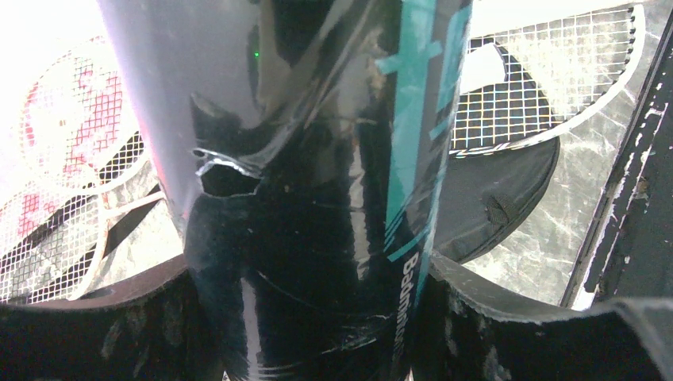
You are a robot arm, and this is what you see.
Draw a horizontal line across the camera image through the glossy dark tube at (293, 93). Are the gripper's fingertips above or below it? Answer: In the camera image, the gripper's fingertips are below the glossy dark tube at (293, 93).
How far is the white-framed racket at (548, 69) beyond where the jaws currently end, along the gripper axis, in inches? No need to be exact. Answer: About 7in.
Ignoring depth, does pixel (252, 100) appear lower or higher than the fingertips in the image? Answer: In the image, pixel (252, 100) appears higher than the fingertips.
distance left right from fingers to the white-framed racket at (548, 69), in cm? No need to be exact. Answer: About 18cm to the right.
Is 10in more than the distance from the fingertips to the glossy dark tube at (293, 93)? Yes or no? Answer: yes
